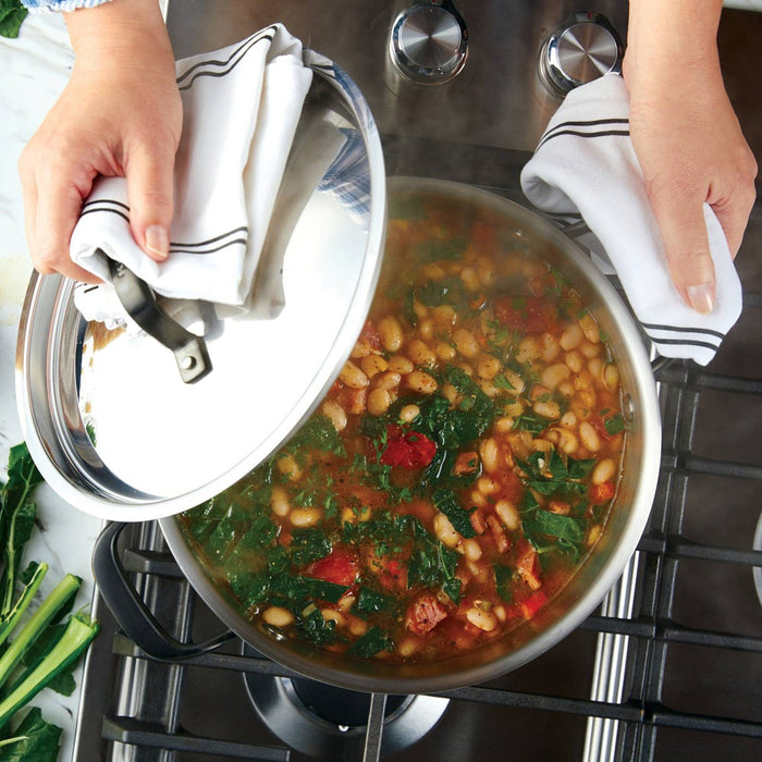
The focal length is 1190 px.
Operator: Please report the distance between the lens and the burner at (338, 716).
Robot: 76.9 centimeters.
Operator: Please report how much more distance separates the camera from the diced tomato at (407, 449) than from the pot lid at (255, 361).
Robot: 12.5 centimeters.
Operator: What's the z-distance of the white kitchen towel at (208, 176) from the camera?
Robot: 57.9 centimeters.
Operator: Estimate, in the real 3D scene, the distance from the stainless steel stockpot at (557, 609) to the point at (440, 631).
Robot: 7.1 centimeters.
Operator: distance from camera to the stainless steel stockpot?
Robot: 70.3 centimeters.
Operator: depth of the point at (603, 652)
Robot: 76.2 centimeters.
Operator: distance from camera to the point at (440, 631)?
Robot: 71.2 centimeters.
